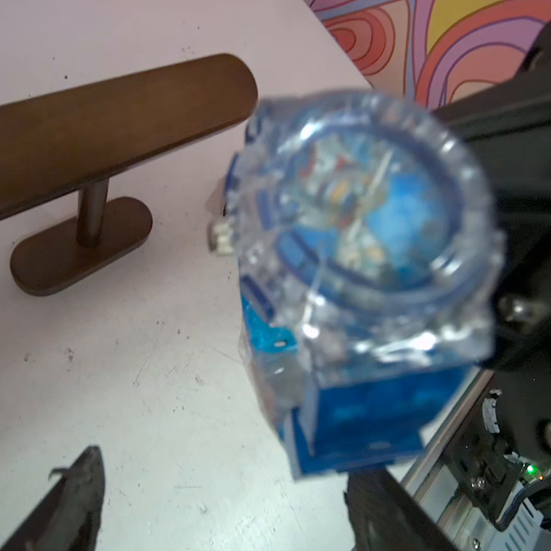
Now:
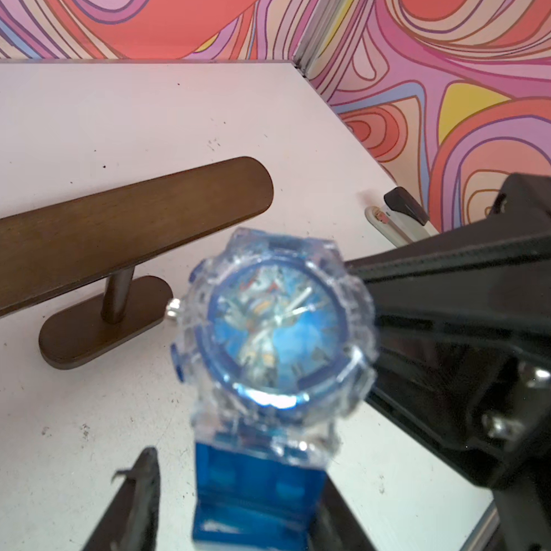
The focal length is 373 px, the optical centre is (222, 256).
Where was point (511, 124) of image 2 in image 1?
[503, 27]
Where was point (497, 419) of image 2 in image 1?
[518, 302]
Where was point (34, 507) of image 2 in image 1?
[24, 430]
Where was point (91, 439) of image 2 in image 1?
[77, 363]
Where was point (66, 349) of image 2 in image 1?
[42, 276]
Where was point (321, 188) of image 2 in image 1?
hidden
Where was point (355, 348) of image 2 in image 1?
moved
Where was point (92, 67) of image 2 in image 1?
out of view
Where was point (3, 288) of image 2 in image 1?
out of view
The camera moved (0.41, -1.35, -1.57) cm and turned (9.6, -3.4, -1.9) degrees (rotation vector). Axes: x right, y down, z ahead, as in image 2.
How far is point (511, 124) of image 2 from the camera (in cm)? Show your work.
In image 1: (503, 27)
Lens distortion: small, but non-square pixels can throw off triangulation
Estimated depth ≈ 56.8 cm
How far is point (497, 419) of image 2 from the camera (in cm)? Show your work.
In image 1: (518, 302)
Lens distortion: small, but non-square pixels can throw off triangulation
Estimated depth ≈ 10.2 cm
